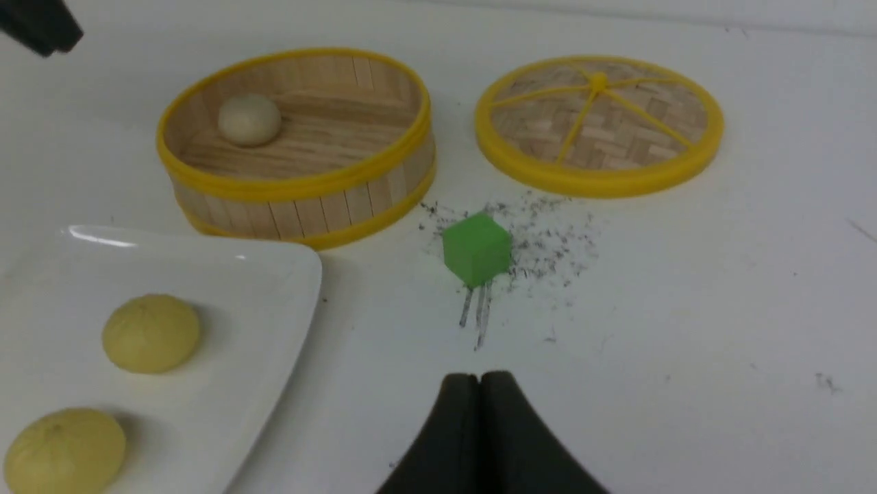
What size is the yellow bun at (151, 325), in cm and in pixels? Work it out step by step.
Actual size: about 5.0 cm
Opposite edges: (151, 294), (151, 373)
Apparent size = 373 - 294 = 79 px
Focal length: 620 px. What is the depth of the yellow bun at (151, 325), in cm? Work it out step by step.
Depth = focal length * actual size / apparent size = 620 * 5.0 / 79 = 39.2 cm
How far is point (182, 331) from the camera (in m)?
0.39
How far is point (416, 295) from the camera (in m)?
0.44
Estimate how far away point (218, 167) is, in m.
0.52
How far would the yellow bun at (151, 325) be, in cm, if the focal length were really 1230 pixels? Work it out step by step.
Depth = focal length * actual size / apparent size = 1230 * 5.0 / 79 = 77.8 cm
